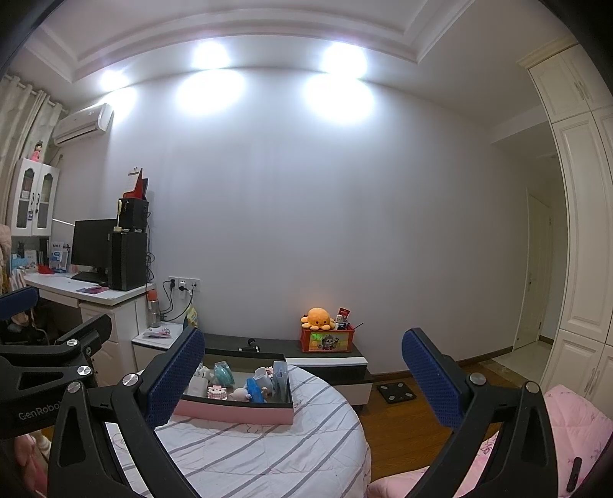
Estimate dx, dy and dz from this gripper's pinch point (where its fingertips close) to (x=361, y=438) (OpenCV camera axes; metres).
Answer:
(0.114, 0.303, 0.225)

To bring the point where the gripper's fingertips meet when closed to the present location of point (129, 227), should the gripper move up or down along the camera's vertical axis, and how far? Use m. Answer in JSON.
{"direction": "up", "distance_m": 0.256}

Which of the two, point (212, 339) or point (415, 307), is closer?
point (212, 339)

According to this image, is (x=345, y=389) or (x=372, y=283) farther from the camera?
(x=372, y=283)

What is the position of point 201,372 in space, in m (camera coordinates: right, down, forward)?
(-0.231, 0.254, 0.469)

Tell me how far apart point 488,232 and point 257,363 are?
232.0 cm

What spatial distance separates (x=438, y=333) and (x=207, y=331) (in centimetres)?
188.6

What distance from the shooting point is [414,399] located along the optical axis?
140.1 centimetres

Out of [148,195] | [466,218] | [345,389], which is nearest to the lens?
[345,389]

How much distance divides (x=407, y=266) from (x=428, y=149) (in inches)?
40.74

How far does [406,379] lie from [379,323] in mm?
618

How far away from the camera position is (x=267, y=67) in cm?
144.8

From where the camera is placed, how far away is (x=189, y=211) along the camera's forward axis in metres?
1.472

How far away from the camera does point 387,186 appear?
1.618 metres

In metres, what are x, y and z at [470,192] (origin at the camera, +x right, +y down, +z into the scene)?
(1.559, -0.652, 1.707)

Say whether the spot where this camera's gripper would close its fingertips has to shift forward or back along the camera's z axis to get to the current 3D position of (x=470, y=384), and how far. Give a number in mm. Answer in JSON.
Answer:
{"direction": "back", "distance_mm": 63}

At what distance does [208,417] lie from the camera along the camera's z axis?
369mm

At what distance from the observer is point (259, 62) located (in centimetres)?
136.9

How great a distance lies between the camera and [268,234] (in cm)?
154.6

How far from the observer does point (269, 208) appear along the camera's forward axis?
1535 mm

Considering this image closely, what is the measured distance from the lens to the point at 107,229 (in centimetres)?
125.1

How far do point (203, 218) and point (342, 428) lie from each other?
1.472 metres

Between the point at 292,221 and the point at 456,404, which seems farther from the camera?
the point at 292,221

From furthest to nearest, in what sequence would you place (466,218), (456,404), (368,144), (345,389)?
(466,218) > (368,144) > (345,389) > (456,404)

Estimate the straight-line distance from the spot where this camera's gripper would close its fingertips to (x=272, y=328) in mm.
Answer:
1533

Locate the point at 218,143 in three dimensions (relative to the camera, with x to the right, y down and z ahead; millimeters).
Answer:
(-591, -852, 1460)

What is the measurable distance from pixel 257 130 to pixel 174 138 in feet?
2.125
